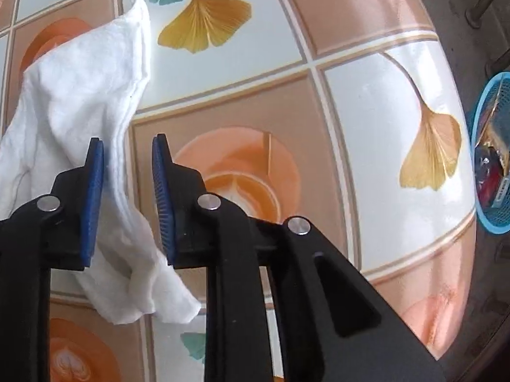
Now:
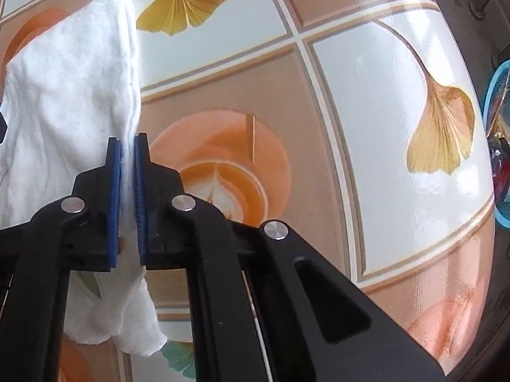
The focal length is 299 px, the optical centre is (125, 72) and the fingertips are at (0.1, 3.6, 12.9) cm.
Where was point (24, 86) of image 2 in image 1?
[39, 93]
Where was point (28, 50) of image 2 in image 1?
[45, 59]
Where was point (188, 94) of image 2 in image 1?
[209, 111]
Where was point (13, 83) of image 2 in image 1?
[30, 90]
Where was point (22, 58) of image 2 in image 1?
[38, 67]
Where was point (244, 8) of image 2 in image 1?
[263, 31]
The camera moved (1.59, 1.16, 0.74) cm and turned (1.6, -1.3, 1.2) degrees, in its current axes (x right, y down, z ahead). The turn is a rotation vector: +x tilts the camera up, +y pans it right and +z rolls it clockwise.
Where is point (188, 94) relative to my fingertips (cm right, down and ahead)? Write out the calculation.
Same point in image 1: (209, 111)
Lens distortion: small
With the camera's turn undone = (209, 111) rotated by (-1.6, 1.3, -1.2) degrees = (218, 118)
Disparity in x = 218 − 188 = 30 px
Pixels from centre = 218 − 125 = 93 px
Depth = (focal length × move right − pixels from centre × move ahead) / disparity = (299 × 1.59 − 93 × 0.74) / 30 = (475.41 − 68.82) / 30 = 406.59 / 30 = 13.6 cm
Right of the camera = (x − centre x) × depth / focal length = (188 − 125) × 13.6 / 299 = 2.9 cm
Down from the camera = (y − centre y) × depth / focal length = (94 − 72) × 13.6 / 299 = 1.0 cm
Offset = (right, down, depth) − fingertips = (2.9, 1.0, 13.6) − (0.1, 3.6, 12.9) = (2.8, -2.6, 0.7) cm
If I closed now, would that point be between the fingertips? no
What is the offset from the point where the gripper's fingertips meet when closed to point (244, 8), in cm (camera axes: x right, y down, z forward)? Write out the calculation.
Same point in image 1: (263, 31)
Lens distortion: large, but it has little effect on this depth
With the camera's turn undone = (263, 31) rotated by (-1.6, 1.3, -1.2) degrees = (270, 36)
Disparity in y = 36 − 8 = 28 px
Pixels from centre = 36 − 72 = -36 px
Depth = (focal length × move down − pixels from centre × move ahead) / disparity = (299 × 1.16 − (-36) × 0.74) / 28 = (346.84 − (-26.64)) / 28 = 373.48 / 28 = 13.3 cm
Right of the camera ≈ 5.7 cm
Down from the camera ≈ -3.1 cm
Offset = (right, down, depth) − fingertips = (5.7, -3.1, 13.3) − (0.1, 3.6, 12.9) = (5.6, -6.7, 0.4) cm
If I closed now, would that point be between the fingertips? no
